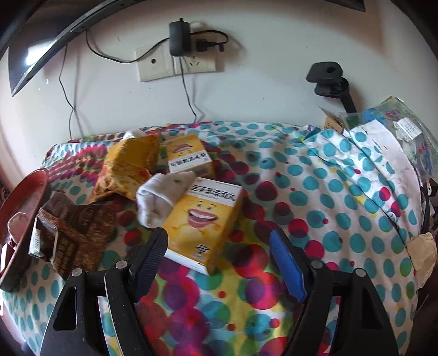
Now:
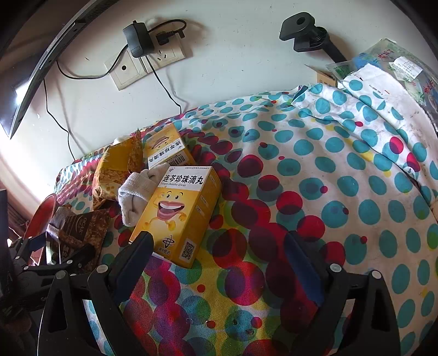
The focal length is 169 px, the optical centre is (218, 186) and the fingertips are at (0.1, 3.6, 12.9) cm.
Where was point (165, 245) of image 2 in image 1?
[198, 251]
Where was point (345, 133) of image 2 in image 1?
[344, 177]
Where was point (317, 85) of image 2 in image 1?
[329, 130]
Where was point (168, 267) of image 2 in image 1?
[186, 273]
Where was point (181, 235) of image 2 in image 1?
[215, 244]
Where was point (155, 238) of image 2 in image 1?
[186, 243]
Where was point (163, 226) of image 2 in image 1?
[195, 233]
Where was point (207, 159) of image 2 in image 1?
[227, 176]
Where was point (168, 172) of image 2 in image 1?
[196, 182]
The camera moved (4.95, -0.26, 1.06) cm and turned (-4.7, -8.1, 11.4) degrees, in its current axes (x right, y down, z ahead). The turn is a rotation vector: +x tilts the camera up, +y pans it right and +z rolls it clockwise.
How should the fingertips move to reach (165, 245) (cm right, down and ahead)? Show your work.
Same point in image 1: (198, 251)
Lens distortion: small
Corrected for the turn = (198, 251) rotated by (4.7, 8.1, -11.4) degrees = (234, 236)
Parallax in x = 234 - 165 = 69 px
Pixels from centre = 234 - 218 = 16 px
Depth = (focal length · move right - pixels from centre · move ahead) / parallax = (169 · 4.95 - 16 · 1.06) / 69 = (836.55 - 16.96) / 69 = 819.59 / 69 = 11.9 cm
Right of the camera ≈ -4.1 cm
Down from the camera ≈ 4.5 cm
Offset = (right, down, depth) - fingertips = (-4.1, 4.5, 11.9) - (0.1, 3.6, 12.9) = (-4.2, 0.9, -1.0) cm
Would closing now pinch that exact spot? maybe
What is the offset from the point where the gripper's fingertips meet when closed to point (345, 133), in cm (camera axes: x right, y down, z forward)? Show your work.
Same point in image 1: (344, 177)
Lens distortion: too large to triangulate
Estimated depth ≈ 15.8 cm
Right of the camera ≈ 15.9 cm
Down from the camera ≈ -6.6 cm
Offset = (right, down, depth) - fingertips = (15.9, -6.6, 15.8) - (0.1, 3.6, 12.9) = (15.8, -10.2, 2.9) cm
Would closing now pinch that exact spot? no
